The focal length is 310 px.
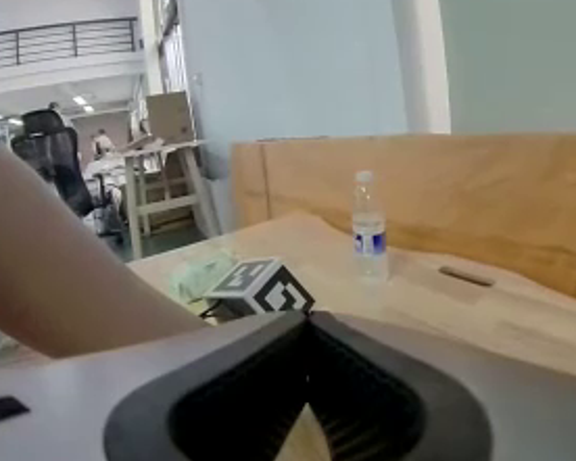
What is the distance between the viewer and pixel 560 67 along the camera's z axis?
0.474 m

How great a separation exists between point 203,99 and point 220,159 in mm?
508

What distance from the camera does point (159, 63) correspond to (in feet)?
16.325

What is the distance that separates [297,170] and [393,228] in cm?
48.6

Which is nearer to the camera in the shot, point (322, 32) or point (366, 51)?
point (366, 51)

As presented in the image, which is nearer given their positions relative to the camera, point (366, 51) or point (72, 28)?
point (366, 51)

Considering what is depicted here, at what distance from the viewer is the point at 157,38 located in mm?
4836

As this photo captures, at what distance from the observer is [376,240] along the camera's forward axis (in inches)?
23.09

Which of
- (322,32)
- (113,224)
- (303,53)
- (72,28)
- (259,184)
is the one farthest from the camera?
(72,28)

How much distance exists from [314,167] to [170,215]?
203.4 cm

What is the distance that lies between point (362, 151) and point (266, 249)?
0.384 meters

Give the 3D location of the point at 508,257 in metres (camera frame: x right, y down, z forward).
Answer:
(0.432, 0.070, 0.549)

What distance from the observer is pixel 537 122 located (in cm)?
56.6

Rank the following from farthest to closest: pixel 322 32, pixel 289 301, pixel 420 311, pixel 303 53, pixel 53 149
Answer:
pixel 53 149, pixel 303 53, pixel 322 32, pixel 420 311, pixel 289 301

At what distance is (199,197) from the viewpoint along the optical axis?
1.794 m

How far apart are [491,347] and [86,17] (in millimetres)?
7305

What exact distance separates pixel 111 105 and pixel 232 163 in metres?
5.609

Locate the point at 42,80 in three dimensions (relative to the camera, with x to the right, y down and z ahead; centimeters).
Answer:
(-480.2, -262.4, 485.8)

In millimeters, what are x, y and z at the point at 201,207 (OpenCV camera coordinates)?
(-504, -125, 1824)

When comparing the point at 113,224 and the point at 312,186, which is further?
the point at 113,224

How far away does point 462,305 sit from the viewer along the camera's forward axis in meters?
0.496

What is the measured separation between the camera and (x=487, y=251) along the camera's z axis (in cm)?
58.8

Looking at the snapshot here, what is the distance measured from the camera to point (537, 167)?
0.445 metres
